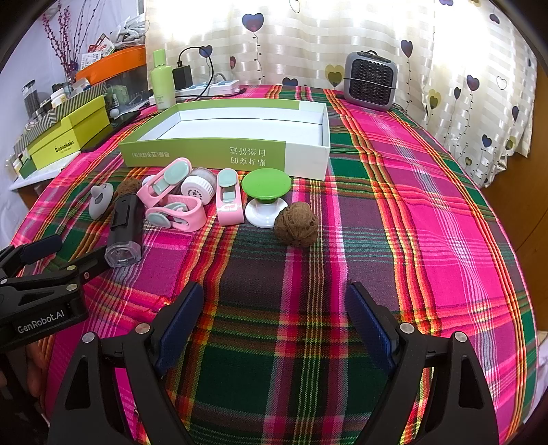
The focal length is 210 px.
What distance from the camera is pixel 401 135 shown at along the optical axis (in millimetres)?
287

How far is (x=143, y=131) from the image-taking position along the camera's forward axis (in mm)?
231

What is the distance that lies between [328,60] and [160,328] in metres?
0.686

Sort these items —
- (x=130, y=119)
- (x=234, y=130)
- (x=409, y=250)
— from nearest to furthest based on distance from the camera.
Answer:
(x=409, y=250), (x=234, y=130), (x=130, y=119)

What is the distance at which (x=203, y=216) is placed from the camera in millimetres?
147

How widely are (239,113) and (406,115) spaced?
42.8 cm

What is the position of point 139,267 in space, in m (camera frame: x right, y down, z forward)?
(-0.095, 0.027, 0.127)

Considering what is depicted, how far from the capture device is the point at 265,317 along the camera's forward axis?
0.109 meters

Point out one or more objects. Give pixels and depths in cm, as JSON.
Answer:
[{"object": "open green box", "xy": [206, 152], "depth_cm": 18.4}, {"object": "pale green bottle", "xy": [162, 84], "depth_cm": 32.5}, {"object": "small grey heater", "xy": [372, 80], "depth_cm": 32.9}, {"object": "white power strip", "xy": [211, 90], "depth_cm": 41.7}, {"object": "green-topped white knob", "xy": [265, 200], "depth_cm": 13.6}, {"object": "small white round jar", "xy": [197, 187], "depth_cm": 15.0}]

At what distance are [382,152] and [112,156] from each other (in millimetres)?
397

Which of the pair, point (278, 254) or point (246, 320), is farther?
point (278, 254)

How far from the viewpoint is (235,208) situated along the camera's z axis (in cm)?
14.0

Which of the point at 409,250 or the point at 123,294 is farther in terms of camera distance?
the point at 409,250

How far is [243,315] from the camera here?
0.358ft

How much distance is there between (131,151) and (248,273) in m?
0.202

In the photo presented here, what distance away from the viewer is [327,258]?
13.2 centimetres

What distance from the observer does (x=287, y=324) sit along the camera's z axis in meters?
0.106

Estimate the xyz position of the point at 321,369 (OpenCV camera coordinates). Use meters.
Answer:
(0.025, 0.071, 0.088)
